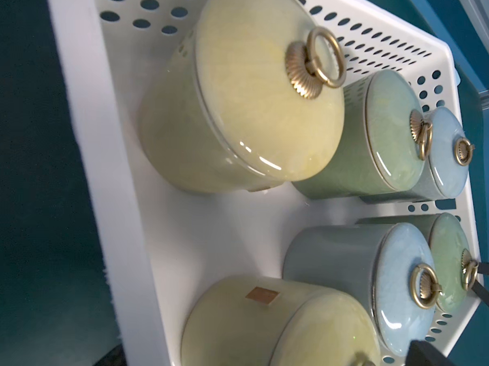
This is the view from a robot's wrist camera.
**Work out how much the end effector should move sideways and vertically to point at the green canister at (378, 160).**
right by 61 millimeters; up by 29 millimeters

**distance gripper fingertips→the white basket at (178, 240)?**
around 92 millimeters

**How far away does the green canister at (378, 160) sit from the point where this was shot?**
around 165 millimeters

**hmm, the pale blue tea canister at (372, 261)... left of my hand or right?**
right

